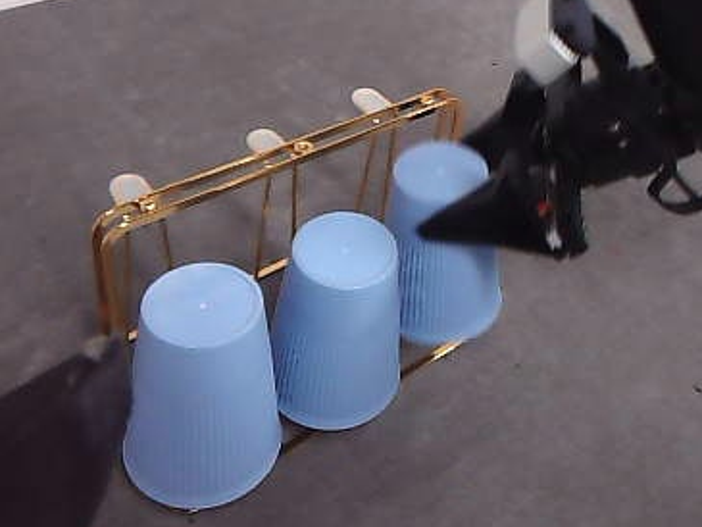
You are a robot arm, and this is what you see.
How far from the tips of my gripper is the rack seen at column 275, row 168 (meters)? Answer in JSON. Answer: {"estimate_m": 0.363}
